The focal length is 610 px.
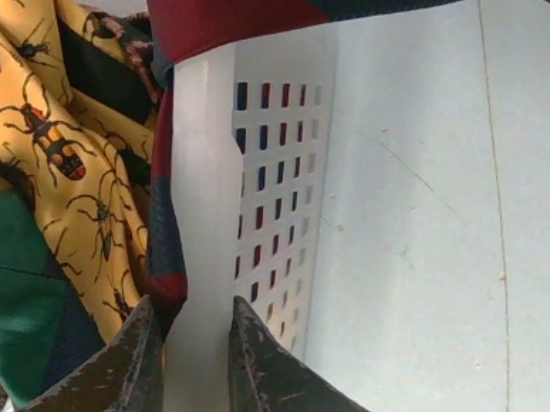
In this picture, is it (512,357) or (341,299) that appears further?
(341,299)

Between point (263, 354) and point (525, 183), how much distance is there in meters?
0.113

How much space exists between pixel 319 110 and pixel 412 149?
0.106 ft

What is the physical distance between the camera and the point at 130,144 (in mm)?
194

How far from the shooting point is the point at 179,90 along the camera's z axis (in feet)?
0.388

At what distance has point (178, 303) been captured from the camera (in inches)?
4.91

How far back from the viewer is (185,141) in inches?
4.69

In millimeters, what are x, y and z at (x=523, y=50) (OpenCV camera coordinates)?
(67, -43, 180)

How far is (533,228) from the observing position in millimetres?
184

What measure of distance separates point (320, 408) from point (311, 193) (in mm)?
131

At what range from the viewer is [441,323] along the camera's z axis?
0.203 m

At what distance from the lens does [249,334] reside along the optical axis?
0.114 meters

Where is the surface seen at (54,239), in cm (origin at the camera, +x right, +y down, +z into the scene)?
(-6.8, 1.0, 18.1)

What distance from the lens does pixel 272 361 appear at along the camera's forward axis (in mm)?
99

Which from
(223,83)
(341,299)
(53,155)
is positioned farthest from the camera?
(341,299)

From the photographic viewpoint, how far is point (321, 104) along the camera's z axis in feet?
0.660

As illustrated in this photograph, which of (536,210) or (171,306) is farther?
(536,210)

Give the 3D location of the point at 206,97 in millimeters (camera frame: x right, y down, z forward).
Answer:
(-13, -21, 117)

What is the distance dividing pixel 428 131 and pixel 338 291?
2.54 inches

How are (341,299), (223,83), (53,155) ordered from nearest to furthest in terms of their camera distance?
(223,83)
(53,155)
(341,299)

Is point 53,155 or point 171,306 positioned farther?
point 53,155

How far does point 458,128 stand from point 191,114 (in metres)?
0.103

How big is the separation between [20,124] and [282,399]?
138 mm
